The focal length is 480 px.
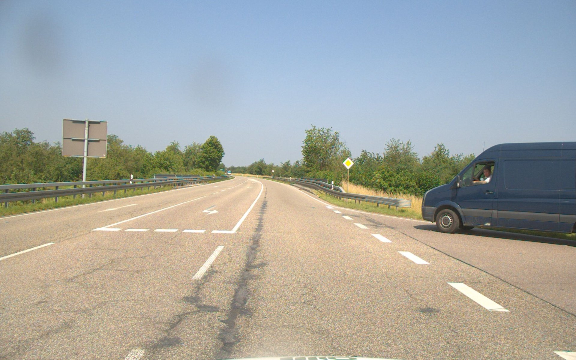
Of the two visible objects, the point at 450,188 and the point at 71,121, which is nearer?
the point at 450,188

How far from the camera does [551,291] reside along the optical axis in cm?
655

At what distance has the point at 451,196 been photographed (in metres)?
14.3

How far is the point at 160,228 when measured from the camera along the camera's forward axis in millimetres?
12168

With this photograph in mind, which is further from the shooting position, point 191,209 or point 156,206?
point 156,206

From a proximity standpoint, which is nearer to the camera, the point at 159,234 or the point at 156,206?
the point at 159,234

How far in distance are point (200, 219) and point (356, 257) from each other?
7.04 meters

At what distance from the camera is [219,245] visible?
9.67m

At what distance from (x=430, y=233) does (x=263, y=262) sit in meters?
6.16

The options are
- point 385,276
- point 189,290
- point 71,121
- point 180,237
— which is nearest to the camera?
point 189,290

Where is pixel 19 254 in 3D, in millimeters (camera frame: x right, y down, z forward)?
(-4624, 1250, 8204)

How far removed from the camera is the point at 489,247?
10363 mm

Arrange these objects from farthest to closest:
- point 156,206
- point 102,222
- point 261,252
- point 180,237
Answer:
point 156,206 → point 102,222 → point 180,237 → point 261,252

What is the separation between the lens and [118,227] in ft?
39.8

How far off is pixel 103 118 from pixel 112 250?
2099 centimetres

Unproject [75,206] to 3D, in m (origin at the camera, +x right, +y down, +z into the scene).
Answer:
(-8.33, 1.08, 18.54)

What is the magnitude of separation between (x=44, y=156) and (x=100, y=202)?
216 ft

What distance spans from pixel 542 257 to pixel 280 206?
12.8 metres

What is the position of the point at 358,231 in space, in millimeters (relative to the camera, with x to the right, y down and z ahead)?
(1724, 1350, 12589)

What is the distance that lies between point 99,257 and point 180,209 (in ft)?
32.2

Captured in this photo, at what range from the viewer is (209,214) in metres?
16.1

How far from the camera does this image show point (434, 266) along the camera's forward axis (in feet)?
26.7

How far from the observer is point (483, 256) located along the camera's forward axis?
30.5 feet
